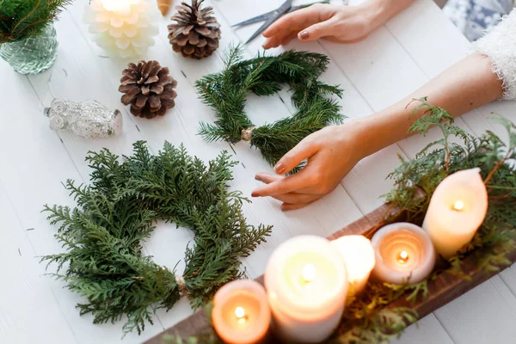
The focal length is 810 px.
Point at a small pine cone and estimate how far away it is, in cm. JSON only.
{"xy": [148, 89], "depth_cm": 93.6}
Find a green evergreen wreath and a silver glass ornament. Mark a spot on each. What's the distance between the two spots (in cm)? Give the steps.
Green evergreen wreath: at (135, 220), depth ~ 88.6 cm
Silver glass ornament: at (84, 119), depth ~ 92.4 cm
Difference in the image plane ~ 12.9 cm
Depth difference = 92.4 - 88.6 = 3.8 cm
Straight-line distance = sqrt(difference in the image plane**2 + depth difference**2) = sqrt(12.9**2 + 3.8**2) = 13.4 cm
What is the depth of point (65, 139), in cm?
94.4
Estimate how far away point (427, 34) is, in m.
0.99
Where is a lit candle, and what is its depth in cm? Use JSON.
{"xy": [456, 211], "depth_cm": 73.6}
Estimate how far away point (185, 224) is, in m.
0.89
